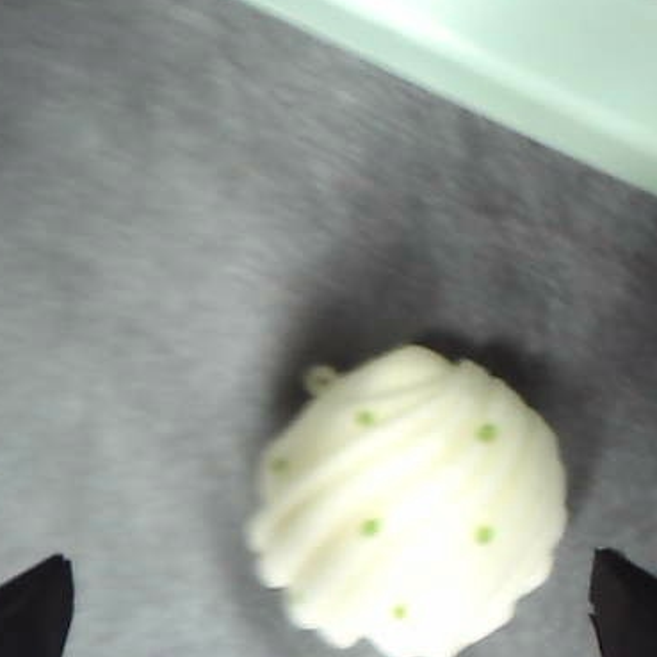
Ignore everything else; how wide is the bun? approximately 5.6cm
In this picture, how far from the camera is the bun? approximately 13.5cm
